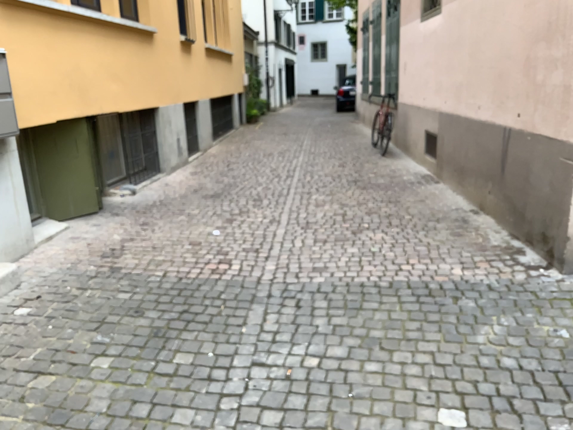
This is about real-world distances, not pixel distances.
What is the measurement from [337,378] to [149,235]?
110 inches

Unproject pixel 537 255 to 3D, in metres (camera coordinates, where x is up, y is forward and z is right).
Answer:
(-0.31, 3.70, 1.97)

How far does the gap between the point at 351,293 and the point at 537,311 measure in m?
1.15

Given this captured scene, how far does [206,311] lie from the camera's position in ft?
10.4

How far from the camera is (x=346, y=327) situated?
2.90 metres

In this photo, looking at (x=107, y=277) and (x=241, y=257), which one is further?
(x=241, y=257)

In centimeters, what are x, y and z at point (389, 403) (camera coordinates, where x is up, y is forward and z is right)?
(-86, 220, 49)

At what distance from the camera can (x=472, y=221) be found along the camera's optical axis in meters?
4.70

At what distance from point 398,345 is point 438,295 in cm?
70

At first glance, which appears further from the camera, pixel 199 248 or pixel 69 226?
pixel 69 226

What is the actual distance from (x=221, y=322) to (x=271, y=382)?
2.33 ft

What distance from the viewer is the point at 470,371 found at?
7.83 feet

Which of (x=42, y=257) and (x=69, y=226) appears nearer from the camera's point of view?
(x=42, y=257)

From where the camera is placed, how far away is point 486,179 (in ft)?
15.6

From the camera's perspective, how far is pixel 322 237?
4500 mm

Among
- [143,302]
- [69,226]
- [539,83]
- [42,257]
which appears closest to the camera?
[143,302]

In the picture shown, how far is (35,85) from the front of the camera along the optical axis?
13.8ft

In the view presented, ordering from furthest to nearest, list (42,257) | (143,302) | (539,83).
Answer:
(42,257), (539,83), (143,302)

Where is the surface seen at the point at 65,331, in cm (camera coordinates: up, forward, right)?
(-69, 286, -129)

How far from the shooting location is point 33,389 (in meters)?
2.32

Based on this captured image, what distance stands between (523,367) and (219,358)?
61.6 inches

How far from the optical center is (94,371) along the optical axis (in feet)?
8.14

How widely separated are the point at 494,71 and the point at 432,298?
250cm
